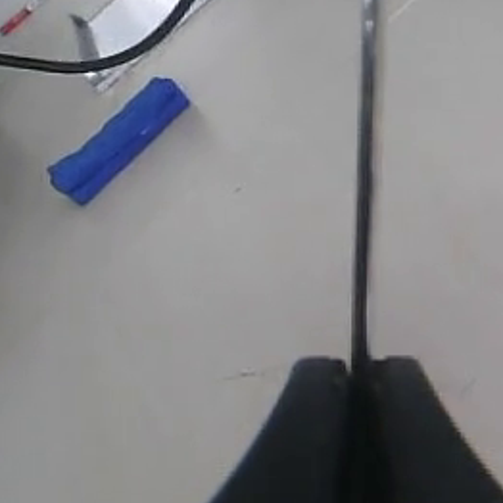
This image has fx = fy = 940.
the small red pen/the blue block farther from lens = the small red pen
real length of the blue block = 0.5 feet
